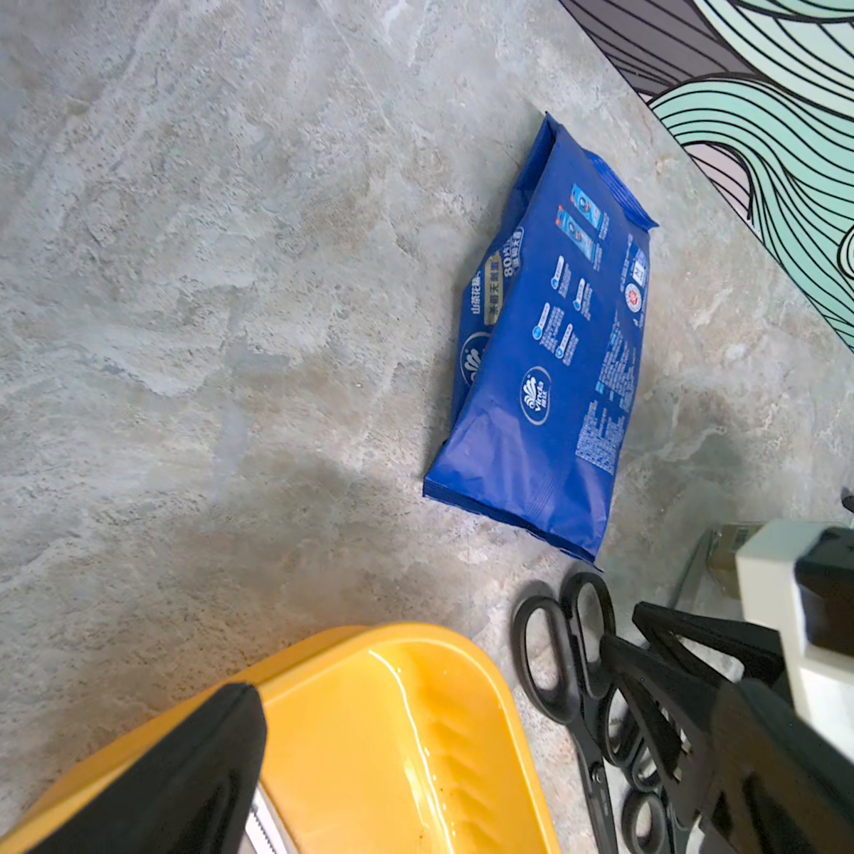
The arm's lateral step to align the jaws with the yellow plastic tray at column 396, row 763 is four centimetres left.
In the pointing direction, the distance still to close between the jaws and the blue wipes pack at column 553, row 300 is nineteen centimetres.
From the hand's current position, the blue wipes pack is to the right.
The yellow plastic tray lies at roughly twenty-one centimetres from the camera.
In the tool frame, the up-or-down offset from the tool line to the blue wipes pack is three centimetres up.
In the tool frame, the yellow plastic tray's up/down displacement from the approach line is thirteen centimetres down.
